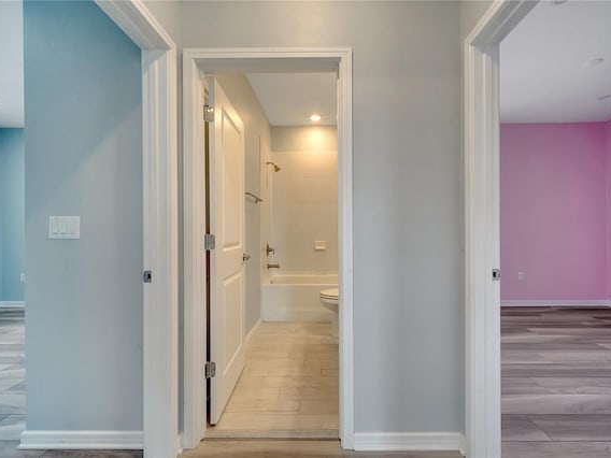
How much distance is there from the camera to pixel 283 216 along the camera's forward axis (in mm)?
5013

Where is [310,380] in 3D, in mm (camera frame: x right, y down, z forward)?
(38, 1083, 2634)

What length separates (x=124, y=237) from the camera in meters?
1.87

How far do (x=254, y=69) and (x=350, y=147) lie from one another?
0.66 meters

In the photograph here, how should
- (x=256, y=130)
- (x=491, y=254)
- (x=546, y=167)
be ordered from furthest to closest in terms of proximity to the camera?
(x=546, y=167)
(x=256, y=130)
(x=491, y=254)

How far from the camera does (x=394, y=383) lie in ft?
5.96

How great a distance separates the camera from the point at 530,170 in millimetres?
4932

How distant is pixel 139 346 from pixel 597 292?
227 inches

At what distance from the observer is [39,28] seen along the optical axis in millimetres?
1889

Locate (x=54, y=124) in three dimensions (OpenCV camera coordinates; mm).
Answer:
(-1252, -524, 1889)

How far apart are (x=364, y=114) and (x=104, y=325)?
1671mm

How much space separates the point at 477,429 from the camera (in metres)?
1.64

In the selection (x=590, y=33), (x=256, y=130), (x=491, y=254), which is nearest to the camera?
(x=491, y=254)

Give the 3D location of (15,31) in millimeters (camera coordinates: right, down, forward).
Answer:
(-2035, -1389, 2672)

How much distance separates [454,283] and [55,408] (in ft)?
6.87

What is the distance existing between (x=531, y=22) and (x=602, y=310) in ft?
13.3

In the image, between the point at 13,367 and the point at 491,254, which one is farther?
the point at 13,367

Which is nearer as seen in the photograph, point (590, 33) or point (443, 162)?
point (443, 162)

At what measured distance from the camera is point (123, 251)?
1868 mm

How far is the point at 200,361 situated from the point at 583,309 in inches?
203

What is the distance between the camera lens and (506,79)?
3556mm

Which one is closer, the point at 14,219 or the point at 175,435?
the point at 175,435

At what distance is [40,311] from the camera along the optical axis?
1899 millimetres
